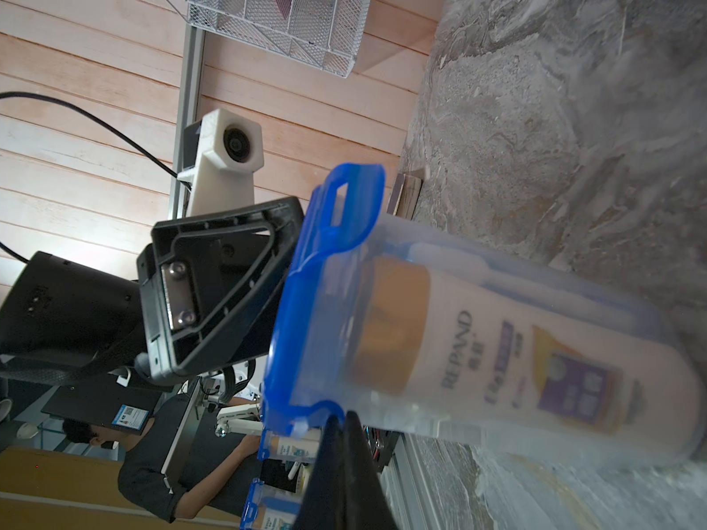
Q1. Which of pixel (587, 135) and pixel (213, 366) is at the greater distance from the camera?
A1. pixel (587, 135)

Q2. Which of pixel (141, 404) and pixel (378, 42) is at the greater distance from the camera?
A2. pixel (141, 404)

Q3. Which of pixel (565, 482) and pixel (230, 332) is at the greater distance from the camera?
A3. pixel (565, 482)

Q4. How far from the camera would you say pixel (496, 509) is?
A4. roughly 18.3 centimetres

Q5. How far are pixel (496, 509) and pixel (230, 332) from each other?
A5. roughly 18.8 centimetres

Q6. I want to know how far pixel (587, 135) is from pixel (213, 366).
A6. roughly 23.0 centimetres

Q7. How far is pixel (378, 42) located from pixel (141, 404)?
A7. roughly 97.5 centimetres

